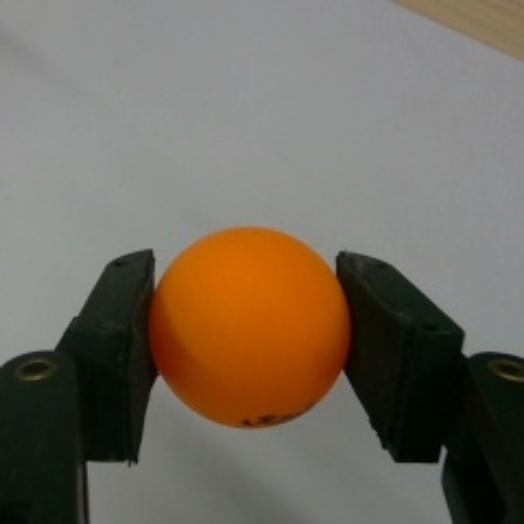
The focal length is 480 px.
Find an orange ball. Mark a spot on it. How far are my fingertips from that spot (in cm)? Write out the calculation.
Where the fingertips would meet: at (244, 289), depth ≈ 11.2 cm
Orange ball: at (249, 311), depth ≈ 7.8 cm
Ahead = object depth − fingertip depth = 7.8 − 11.2 = -3.4 cm
Right of the fingertips ≈ -0.2 cm
Down from the fingertips ≈ 0.2 cm
Distance = √(ahead² + right² + down²) = √((-3.4)² + (-0.2)² + 0.2²) = 3.4 cm
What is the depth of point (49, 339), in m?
0.179
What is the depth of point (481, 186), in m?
0.214
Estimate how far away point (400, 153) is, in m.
0.223
